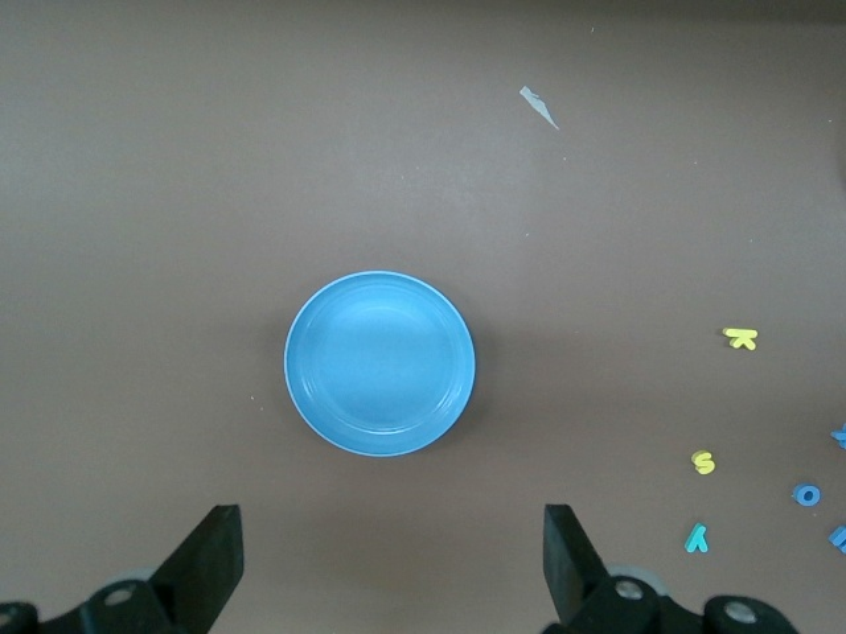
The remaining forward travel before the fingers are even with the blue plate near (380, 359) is 38.6 cm.
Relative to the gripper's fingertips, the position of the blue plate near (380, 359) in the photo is higher.
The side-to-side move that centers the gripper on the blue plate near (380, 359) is 4.1 cm left.
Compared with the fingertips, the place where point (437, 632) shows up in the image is lower.
